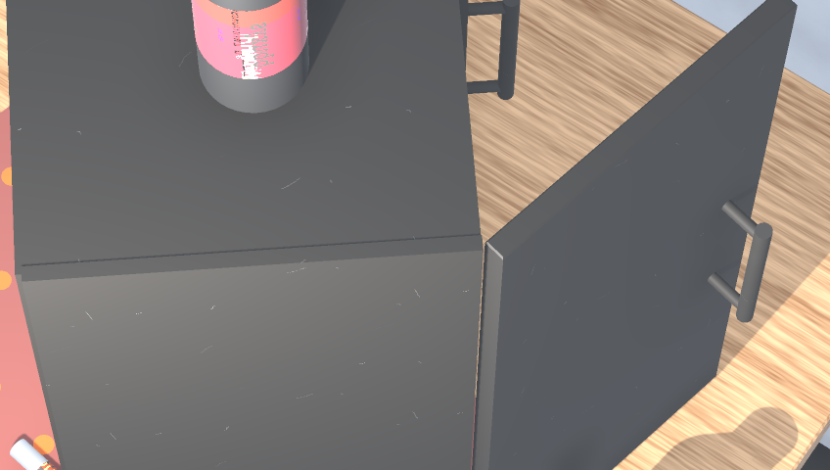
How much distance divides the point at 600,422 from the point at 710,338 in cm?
10.7

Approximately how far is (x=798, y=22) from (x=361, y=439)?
0.60 m

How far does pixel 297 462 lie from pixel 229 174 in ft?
0.98

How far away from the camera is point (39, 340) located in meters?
1.92

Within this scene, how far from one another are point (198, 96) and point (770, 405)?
0.65 metres

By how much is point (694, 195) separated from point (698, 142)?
7.7cm

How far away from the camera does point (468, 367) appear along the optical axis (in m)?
2.00

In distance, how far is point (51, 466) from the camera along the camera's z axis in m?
2.36

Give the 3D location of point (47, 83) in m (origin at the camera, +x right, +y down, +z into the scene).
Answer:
(-0.199, -0.082, 1.898)

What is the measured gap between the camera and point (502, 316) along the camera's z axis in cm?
193.0

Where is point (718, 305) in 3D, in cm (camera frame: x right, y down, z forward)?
(19.7, 4.6, 227.1)

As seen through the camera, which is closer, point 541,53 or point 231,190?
point 231,190

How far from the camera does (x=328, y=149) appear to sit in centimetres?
188.2

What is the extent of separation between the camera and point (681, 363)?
2308 mm

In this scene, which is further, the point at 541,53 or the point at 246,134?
the point at 541,53

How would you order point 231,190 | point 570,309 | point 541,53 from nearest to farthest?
1. point 231,190
2. point 570,309
3. point 541,53

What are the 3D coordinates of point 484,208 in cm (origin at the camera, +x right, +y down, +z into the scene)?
(4.8, -1.9, 246.2)

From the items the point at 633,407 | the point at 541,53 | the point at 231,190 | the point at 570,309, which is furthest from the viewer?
the point at 541,53

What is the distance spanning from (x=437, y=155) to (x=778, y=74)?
0.750ft

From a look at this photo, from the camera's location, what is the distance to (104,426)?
204.2 cm

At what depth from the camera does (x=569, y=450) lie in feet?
7.39

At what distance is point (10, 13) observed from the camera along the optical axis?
1.92m

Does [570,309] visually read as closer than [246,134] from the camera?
No
